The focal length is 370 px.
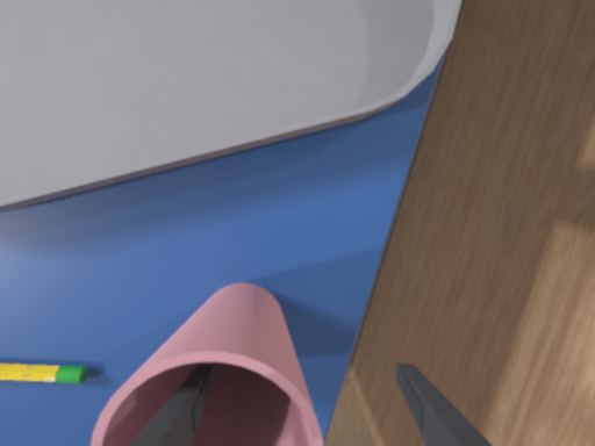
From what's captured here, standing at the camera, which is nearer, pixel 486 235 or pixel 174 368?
pixel 174 368

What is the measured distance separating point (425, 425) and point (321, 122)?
0.129m

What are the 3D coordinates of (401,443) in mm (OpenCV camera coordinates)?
(215, 455, 772)

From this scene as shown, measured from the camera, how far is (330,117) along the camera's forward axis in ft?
0.577

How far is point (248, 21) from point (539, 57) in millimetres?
688

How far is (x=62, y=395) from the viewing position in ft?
0.691

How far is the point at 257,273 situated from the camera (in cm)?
20.9

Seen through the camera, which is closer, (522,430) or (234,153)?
(234,153)

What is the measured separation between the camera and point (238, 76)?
0.195 m

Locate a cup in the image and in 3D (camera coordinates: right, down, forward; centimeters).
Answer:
(236, 390), at (-3.0, 8.2, 18.3)

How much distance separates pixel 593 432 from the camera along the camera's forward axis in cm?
39.5

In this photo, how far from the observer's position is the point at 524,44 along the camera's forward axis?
2.386ft

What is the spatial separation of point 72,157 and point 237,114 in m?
0.089

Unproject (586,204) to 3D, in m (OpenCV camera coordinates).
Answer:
(0.373, -0.023, 0.483)

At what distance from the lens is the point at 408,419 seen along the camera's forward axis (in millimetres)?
770

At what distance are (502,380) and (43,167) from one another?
24.02 inches

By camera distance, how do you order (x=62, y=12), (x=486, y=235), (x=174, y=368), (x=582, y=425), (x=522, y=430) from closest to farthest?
(x=174, y=368) → (x=62, y=12) → (x=582, y=425) → (x=522, y=430) → (x=486, y=235)

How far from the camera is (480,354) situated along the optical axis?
60.5 cm
